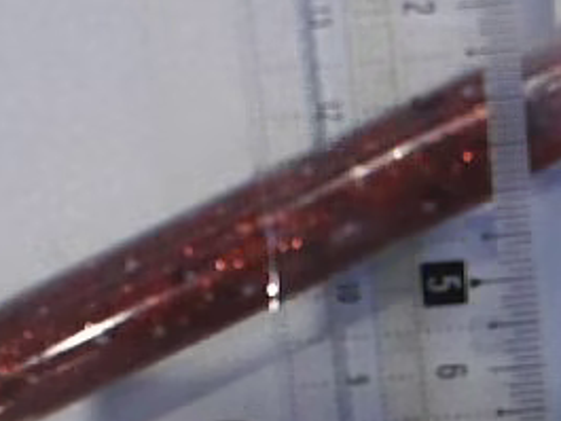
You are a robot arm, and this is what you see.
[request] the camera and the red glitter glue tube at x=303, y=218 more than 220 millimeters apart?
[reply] No
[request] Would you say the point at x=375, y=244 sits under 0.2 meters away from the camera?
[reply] Yes
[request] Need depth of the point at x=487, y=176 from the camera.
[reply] 11.9 centimeters
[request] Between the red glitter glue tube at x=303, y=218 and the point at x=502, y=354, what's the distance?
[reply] 2.9 centimeters
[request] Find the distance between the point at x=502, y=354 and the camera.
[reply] 12.1 centimeters
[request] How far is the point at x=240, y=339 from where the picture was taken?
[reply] 13.6 centimeters
